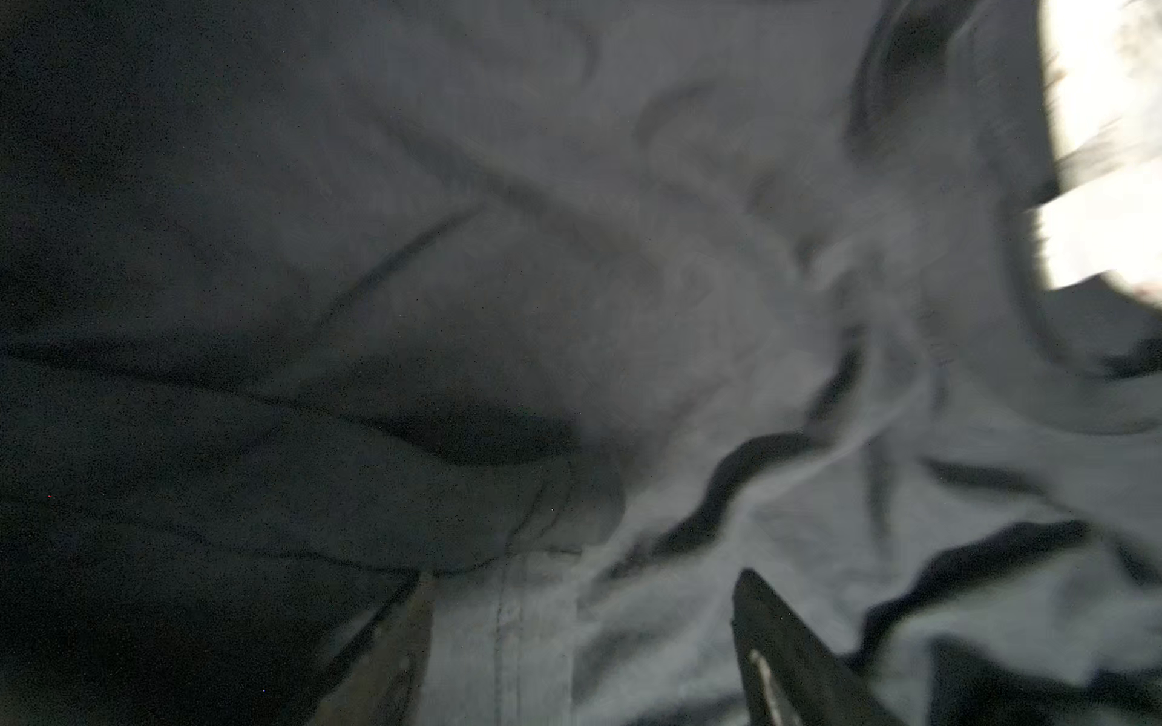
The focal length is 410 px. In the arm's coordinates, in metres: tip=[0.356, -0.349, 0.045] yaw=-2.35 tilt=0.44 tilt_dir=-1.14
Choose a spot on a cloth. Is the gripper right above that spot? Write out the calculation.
Cloth: at (490, 230)
Where the gripper would land: (564, 548)
Offset right in the picture ≈ -0.019 m
Offset up in the picture ≈ 0.084 m
Picture right, in the arm's axes = (cos(yaw), sin(yaw)) = (cos(-2.35), sin(-2.35)) = (-0.703, -0.711)
Picture up, in the arm's axes = (-sin(yaw), cos(yaw)) = (0.711, -0.703)
Move = offset right × picture right + offset up × picture up = -0.019 × (-0.703, -0.711) + 0.084 × (0.711, -0.703) = (0.073, -0.046) m
New position = tip + move = (0.356, -0.349) + (0.073, -0.046) = (0.429, -0.395) m
Distance to move = √(0.073² + (-0.046)²) = 0.086 m
Lined up (within 0.02 m)? 0.086 ≥ 0.02, so no
